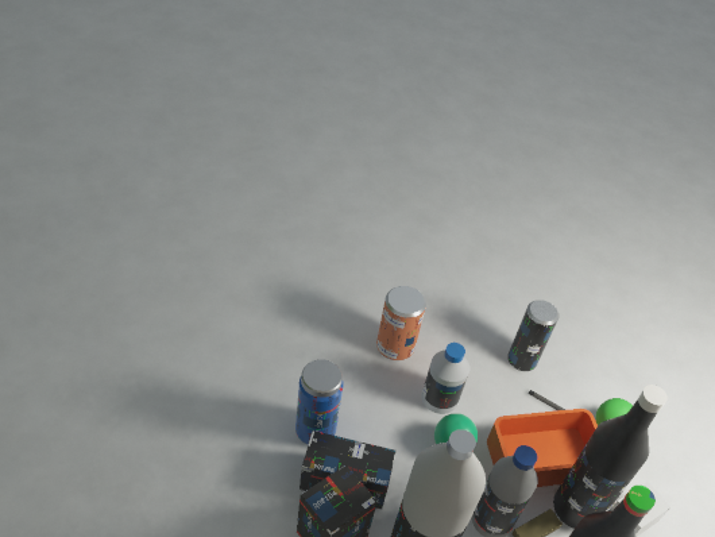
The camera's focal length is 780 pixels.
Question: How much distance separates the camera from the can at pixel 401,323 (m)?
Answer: 1.23 metres

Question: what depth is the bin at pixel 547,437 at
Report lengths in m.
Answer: 1.22 metres

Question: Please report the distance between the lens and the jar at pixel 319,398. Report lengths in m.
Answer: 1.08 metres

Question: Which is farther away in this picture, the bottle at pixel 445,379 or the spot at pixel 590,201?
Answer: the spot at pixel 590,201

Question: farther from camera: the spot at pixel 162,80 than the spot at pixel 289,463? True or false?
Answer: true

